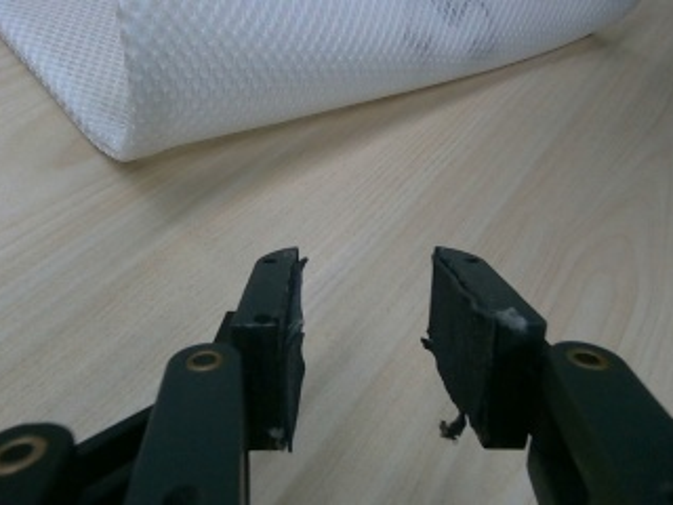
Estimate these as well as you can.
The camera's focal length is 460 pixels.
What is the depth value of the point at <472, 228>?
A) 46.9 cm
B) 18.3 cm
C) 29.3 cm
B
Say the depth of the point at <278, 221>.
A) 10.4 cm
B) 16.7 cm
B
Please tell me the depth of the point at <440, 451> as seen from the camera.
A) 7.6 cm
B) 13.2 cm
B
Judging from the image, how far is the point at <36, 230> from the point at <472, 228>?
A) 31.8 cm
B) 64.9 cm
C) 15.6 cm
C
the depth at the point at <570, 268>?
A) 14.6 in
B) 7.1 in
B
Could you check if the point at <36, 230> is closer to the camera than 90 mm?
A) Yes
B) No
B
